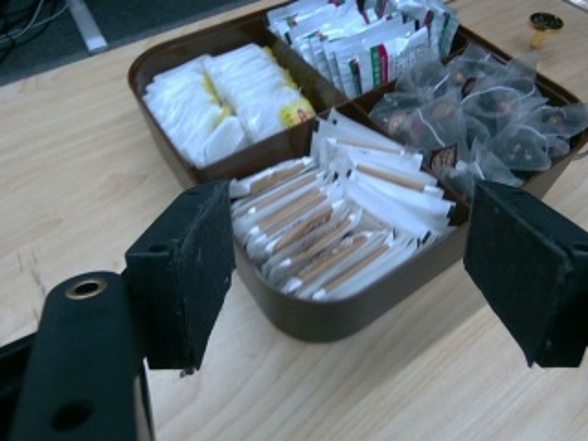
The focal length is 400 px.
(1) Locate a brown tray and estimate the distance from the camera (cm). Answer 'n/a' if you can't see it.
Solution: (348, 318), 21 cm
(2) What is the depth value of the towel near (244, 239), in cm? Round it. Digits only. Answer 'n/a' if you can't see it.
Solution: n/a
